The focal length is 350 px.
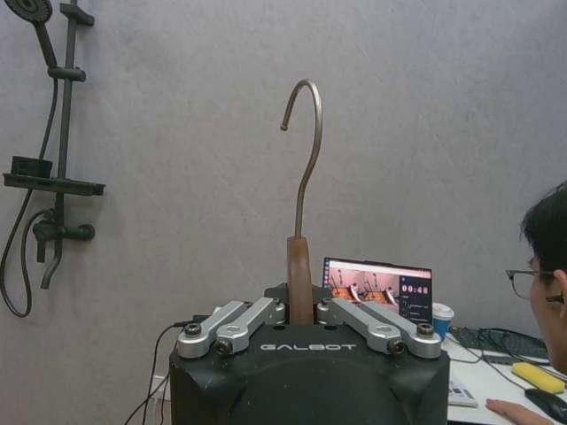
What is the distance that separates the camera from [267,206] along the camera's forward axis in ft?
4.003

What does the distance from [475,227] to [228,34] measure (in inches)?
43.04

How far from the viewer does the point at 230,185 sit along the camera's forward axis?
3.973ft

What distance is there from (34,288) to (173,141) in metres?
0.733

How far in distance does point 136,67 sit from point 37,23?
11.07 inches

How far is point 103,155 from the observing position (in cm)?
119.5

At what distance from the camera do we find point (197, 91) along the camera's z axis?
1177 millimetres

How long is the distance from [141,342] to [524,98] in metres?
1.608

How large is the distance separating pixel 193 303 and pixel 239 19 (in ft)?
3.261

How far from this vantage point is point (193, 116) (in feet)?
3.889

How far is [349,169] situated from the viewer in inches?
47.61

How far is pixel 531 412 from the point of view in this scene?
745 millimetres

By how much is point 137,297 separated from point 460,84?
1358 mm

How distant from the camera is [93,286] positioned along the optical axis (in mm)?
1241

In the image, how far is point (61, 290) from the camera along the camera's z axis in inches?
48.84

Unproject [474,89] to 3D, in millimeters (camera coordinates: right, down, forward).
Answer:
(671, -432, 1185)

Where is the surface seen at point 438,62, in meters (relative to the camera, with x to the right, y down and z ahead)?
(0.541, -0.522, 1.174)

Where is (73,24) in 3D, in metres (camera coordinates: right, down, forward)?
(-0.659, -0.613, 1.104)
